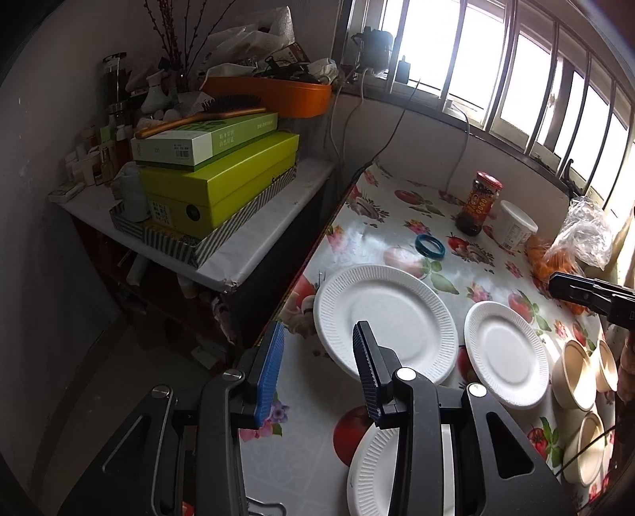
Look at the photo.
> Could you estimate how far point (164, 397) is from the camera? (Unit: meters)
0.060
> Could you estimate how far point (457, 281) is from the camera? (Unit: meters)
0.339
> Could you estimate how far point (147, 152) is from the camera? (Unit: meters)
0.262
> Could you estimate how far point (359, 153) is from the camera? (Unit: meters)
0.595
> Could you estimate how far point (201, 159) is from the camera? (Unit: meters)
0.265
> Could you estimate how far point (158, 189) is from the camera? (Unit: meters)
0.281
